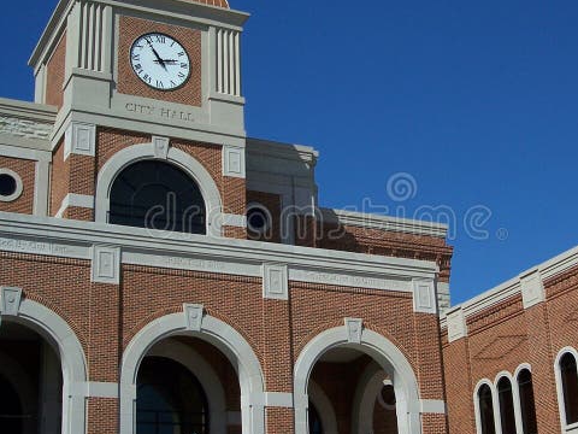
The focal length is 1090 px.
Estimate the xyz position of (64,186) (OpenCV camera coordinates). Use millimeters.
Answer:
(-6515, -893, 31875)

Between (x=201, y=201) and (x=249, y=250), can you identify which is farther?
(x=201, y=201)

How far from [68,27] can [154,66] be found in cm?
290

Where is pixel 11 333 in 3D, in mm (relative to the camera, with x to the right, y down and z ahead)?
(-7077, 2963, 28106)

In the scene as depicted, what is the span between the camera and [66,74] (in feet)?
109

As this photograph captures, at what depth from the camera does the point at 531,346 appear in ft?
108

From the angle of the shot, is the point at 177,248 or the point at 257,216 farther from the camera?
the point at 257,216

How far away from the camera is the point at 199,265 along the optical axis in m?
27.4

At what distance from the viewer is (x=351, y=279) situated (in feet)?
95.6

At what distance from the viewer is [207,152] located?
3368 cm

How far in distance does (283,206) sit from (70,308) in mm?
12754

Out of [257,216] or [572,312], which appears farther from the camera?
[257,216]

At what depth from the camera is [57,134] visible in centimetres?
3330

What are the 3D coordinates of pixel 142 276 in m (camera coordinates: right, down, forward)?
(-3.55, 1.45, 26.66)

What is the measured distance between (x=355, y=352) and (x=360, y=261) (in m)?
4.05

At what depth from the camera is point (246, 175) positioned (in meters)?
36.3

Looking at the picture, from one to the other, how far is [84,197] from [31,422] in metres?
6.62

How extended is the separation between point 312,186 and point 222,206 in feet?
18.6

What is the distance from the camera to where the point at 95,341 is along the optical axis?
2548cm

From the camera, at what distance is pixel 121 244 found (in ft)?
87.2

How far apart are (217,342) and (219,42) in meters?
12.1
